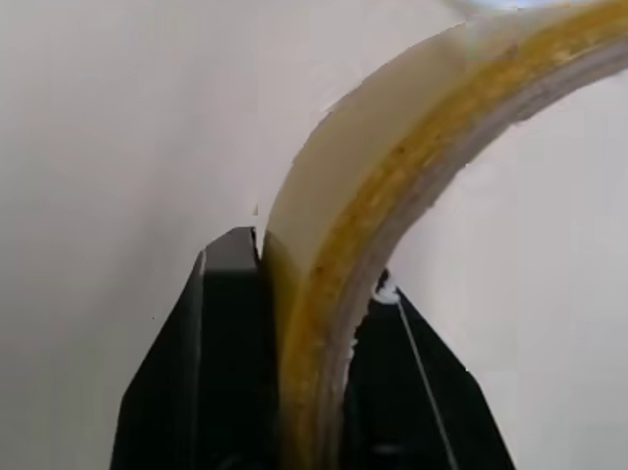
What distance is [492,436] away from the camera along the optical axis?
0.206ft

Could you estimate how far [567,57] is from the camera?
5.9 centimetres

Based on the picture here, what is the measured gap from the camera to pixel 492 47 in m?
0.06

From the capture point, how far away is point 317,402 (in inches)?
2.45

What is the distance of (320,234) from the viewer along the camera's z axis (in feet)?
0.20

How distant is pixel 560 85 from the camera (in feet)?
0.20

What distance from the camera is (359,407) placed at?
0.06 m

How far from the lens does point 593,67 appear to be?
61mm

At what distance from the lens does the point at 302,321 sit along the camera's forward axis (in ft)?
0.20
